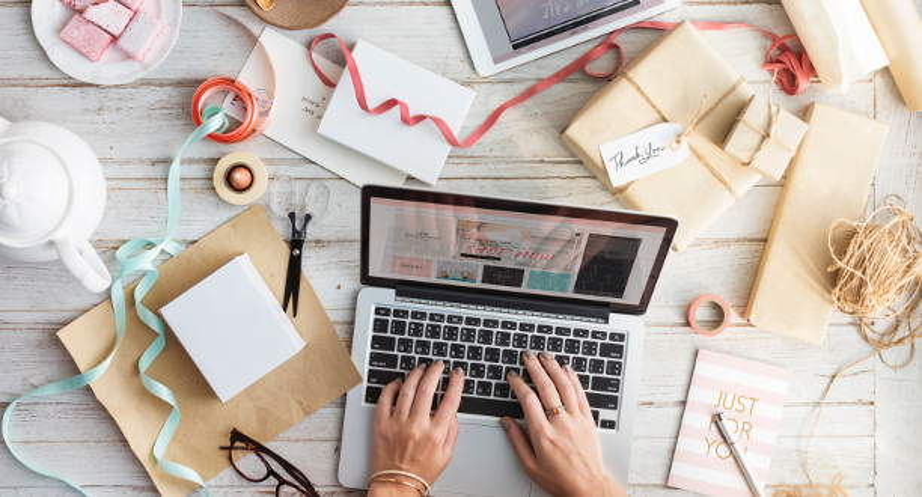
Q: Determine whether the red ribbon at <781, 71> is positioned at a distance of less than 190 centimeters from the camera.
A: Yes
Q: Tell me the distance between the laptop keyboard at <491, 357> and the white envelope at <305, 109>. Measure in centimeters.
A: Around 34.1 centimeters.
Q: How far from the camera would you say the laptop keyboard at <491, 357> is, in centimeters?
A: Roughly 96.8 centimeters from the viewpoint.
